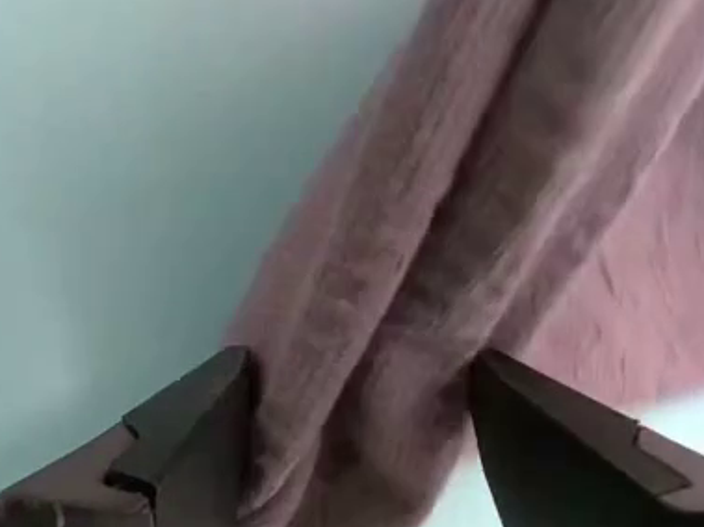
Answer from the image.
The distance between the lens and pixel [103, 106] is 5.4 inches.
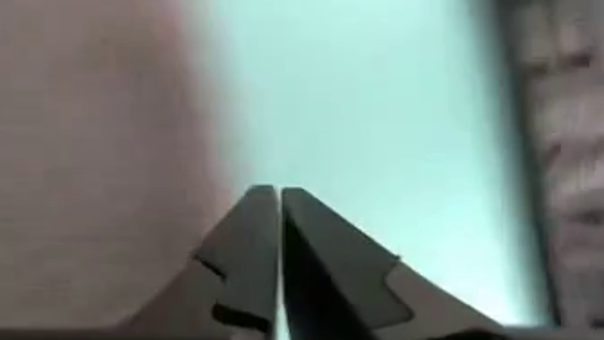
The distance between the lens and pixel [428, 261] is 12.3 inches.
